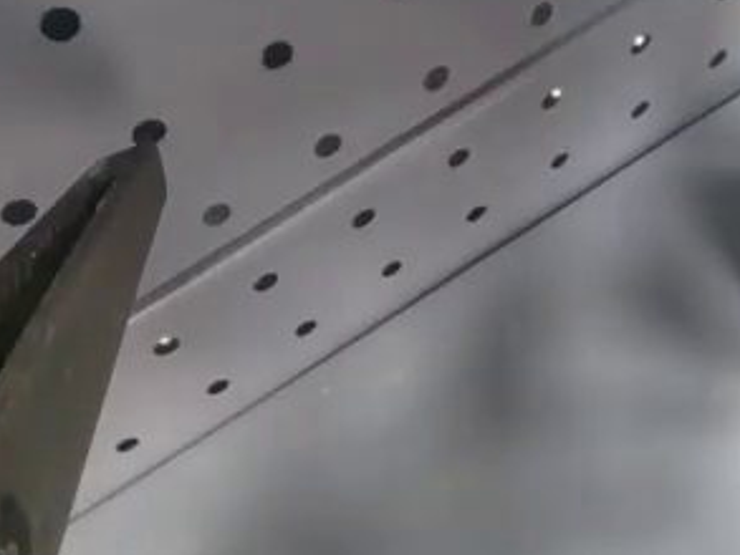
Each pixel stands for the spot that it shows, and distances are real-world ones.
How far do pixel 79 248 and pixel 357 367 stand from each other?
110mm

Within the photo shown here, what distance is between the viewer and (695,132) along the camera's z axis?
209mm

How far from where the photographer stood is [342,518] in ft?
0.61

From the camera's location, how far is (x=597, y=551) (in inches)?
6.68

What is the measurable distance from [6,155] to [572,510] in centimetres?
12.6

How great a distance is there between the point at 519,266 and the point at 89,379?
12.6 cm

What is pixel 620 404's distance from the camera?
0.601 ft

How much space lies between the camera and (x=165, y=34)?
12.3 cm

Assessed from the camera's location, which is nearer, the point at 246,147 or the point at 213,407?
the point at 246,147

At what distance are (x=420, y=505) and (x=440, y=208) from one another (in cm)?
6.5

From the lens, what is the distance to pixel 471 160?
179 mm

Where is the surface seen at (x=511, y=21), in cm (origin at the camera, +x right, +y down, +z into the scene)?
(2.7, -4.9, 15.6)

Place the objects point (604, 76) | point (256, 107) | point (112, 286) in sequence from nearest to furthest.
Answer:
point (112, 286)
point (256, 107)
point (604, 76)

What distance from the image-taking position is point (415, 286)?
0.20 metres

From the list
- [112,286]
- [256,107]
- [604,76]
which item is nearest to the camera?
[112,286]

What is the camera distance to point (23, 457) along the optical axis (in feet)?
0.28

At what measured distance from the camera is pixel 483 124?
17.3 centimetres

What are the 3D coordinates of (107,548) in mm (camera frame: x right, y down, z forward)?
(-58, 61, 195)

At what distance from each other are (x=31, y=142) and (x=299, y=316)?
3.01 inches

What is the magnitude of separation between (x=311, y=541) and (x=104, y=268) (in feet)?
0.33

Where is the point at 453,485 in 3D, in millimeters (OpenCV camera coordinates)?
(19, 45, 183)

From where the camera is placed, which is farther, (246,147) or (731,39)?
(731,39)
